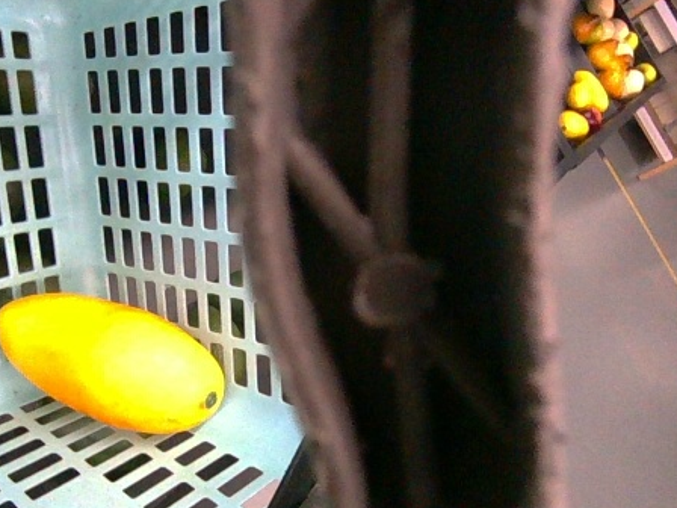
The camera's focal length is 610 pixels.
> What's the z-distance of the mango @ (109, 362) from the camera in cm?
27.0 cm
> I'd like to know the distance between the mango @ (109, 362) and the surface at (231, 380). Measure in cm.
6.0 cm
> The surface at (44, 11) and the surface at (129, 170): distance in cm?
8.5 cm
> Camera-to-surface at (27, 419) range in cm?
28.9 cm
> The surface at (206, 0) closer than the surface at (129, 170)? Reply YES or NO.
YES
